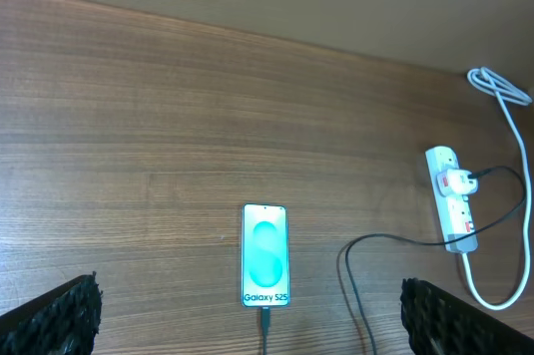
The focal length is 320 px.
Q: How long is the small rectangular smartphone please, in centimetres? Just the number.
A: 14.4
